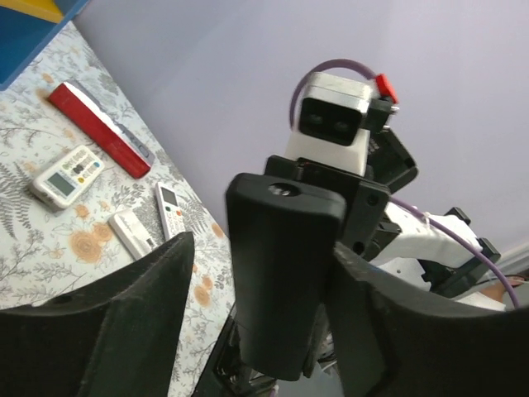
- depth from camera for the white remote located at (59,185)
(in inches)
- 16in
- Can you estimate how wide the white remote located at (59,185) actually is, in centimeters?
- 5cm
